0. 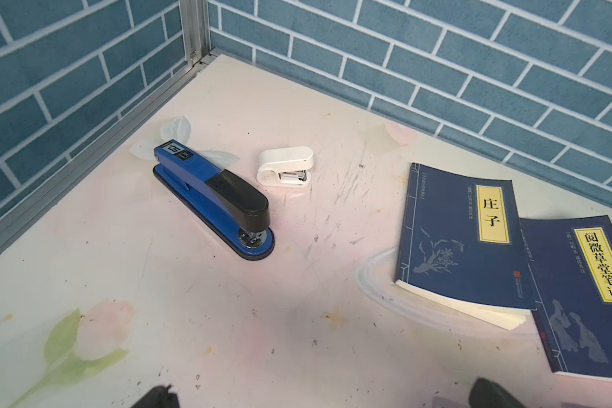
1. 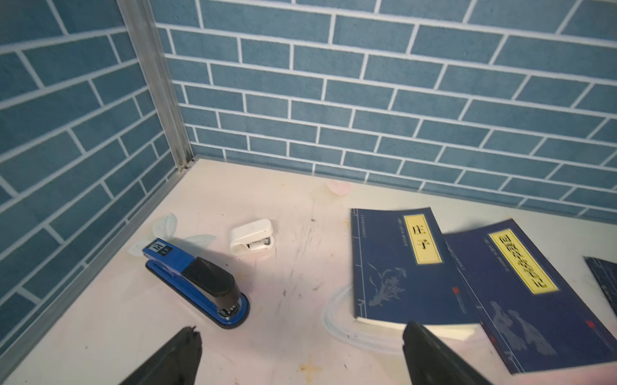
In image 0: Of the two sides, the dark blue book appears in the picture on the right.
